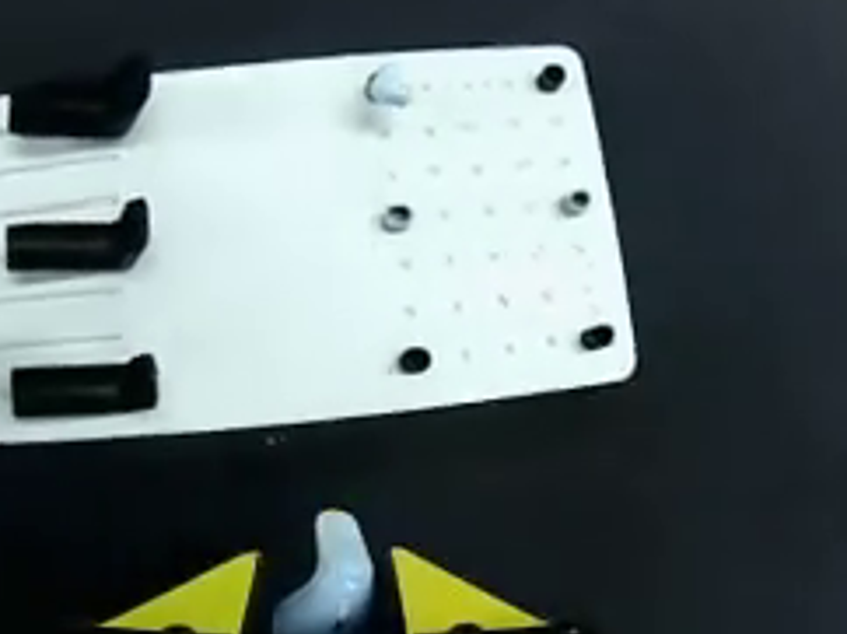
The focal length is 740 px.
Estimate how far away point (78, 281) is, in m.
0.302
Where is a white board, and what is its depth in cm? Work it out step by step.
Location: (292, 278)
Edge pixels: (267, 65), (301, 424)
Apparent size = √((301 − 267)² + (424 − 65)²) = 361 px
Physical size ≈ 15.9 cm
Depth = focal length × physical size / apparent size = 740 × 15.9 / 361 = 32.6 cm
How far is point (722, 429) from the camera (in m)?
0.315
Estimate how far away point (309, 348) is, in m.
0.304
